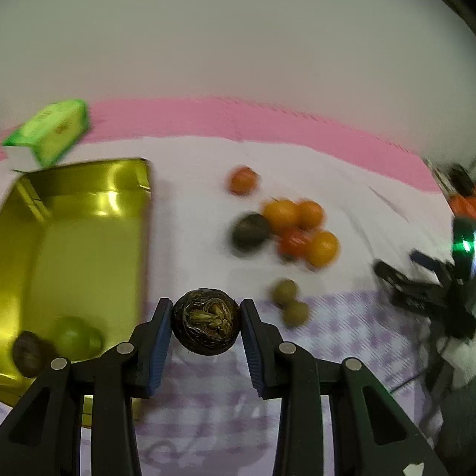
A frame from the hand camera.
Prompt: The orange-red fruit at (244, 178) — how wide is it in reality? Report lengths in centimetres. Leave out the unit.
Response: 3.3

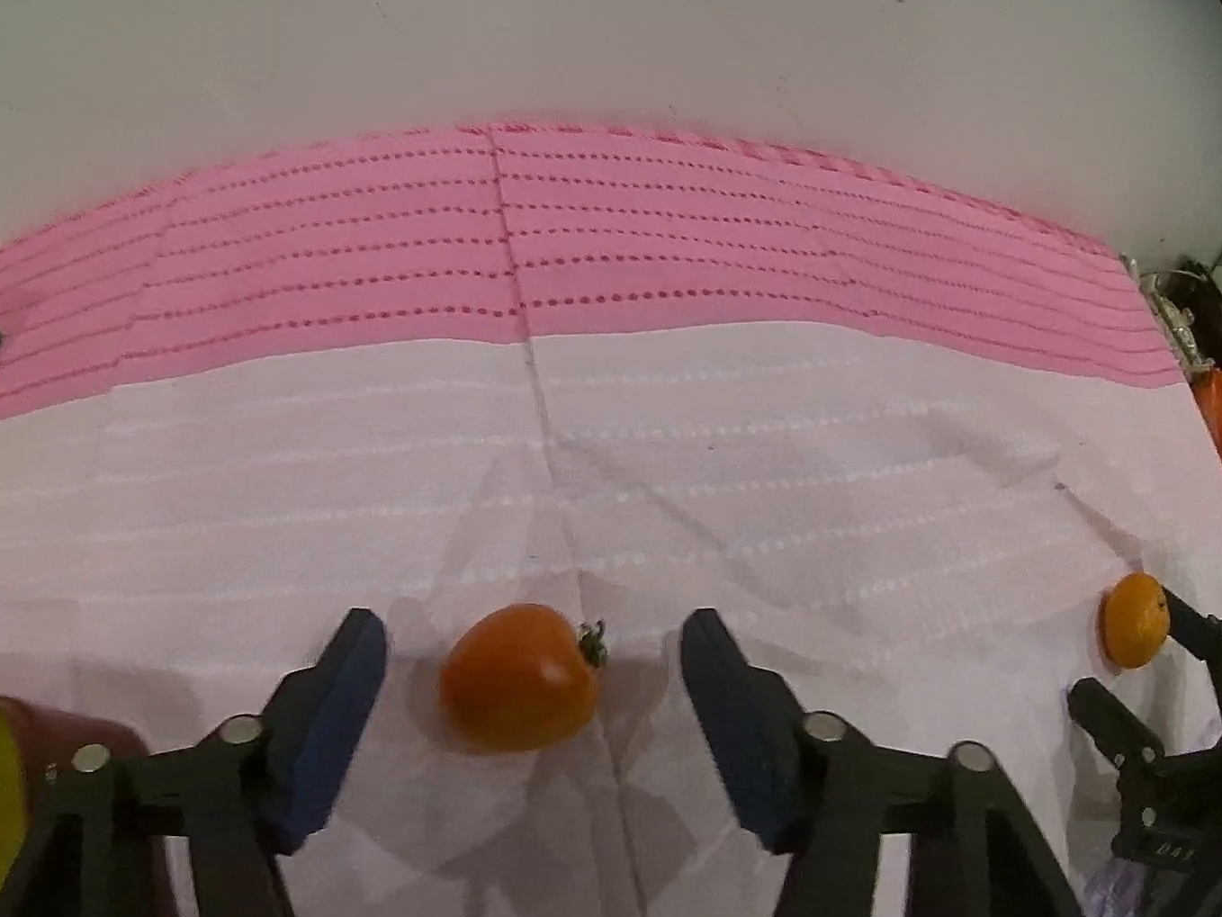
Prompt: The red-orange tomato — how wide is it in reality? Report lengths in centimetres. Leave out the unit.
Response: 3.1

